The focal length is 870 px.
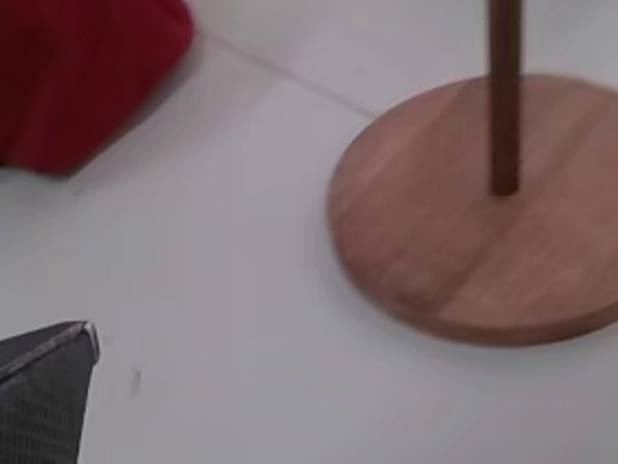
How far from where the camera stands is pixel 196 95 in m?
0.46

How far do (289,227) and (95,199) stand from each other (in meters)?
0.10

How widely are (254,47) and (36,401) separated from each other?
415 millimetres

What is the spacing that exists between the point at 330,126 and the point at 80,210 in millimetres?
125

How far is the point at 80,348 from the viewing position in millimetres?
91

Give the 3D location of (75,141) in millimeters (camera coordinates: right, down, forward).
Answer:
(-112, -43, 416)

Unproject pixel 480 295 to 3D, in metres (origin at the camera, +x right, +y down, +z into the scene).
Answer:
(0.062, 0.024, 0.320)

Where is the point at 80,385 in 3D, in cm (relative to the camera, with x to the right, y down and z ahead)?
(-2.5, 1.7, 9.2)

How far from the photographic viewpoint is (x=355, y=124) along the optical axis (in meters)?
0.42

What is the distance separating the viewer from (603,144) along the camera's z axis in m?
0.37

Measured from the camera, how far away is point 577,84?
39.7 centimetres

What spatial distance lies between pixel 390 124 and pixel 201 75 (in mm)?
124

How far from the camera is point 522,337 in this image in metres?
0.31

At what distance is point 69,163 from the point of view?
417 mm

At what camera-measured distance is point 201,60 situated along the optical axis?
18.90 inches

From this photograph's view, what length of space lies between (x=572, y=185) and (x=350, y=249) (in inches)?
3.62

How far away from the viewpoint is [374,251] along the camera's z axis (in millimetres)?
343
